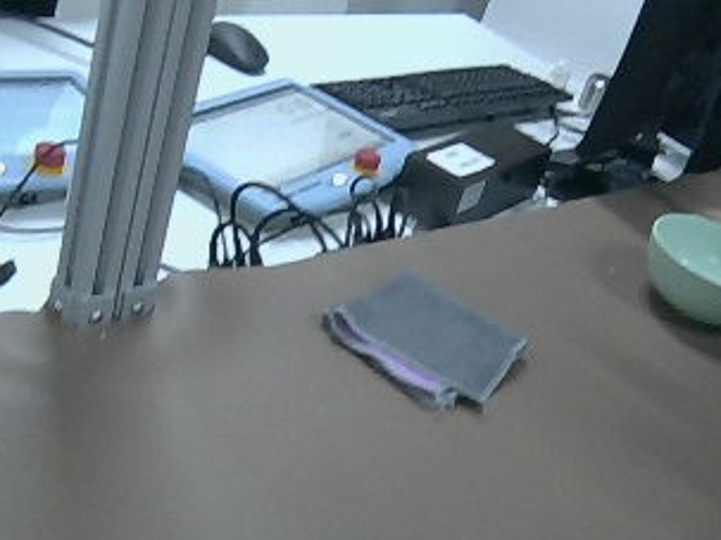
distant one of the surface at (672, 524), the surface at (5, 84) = the surface at (5, 84)
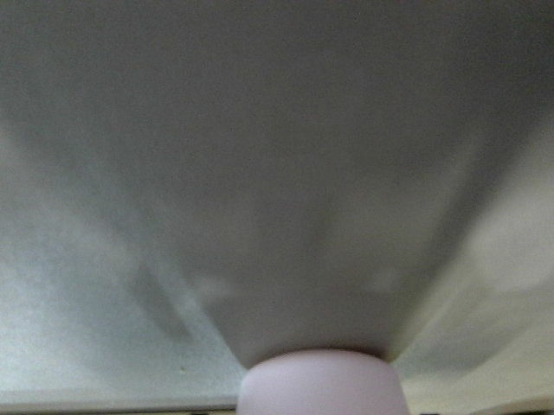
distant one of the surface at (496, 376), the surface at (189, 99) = the surface at (496, 376)
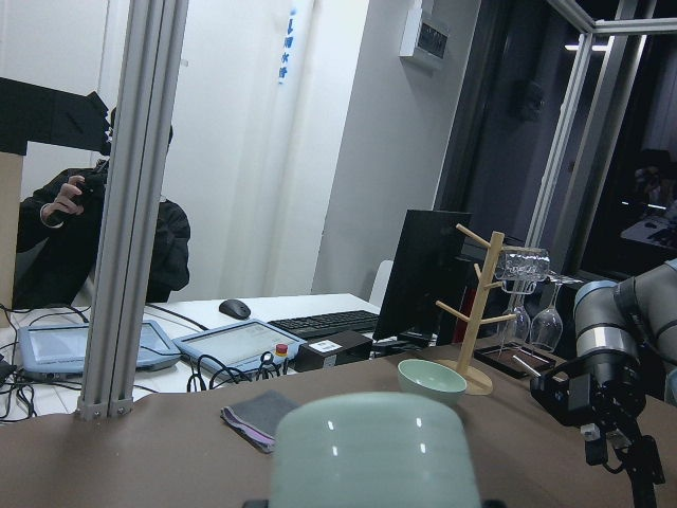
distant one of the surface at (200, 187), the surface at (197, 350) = the surface at (200, 187)
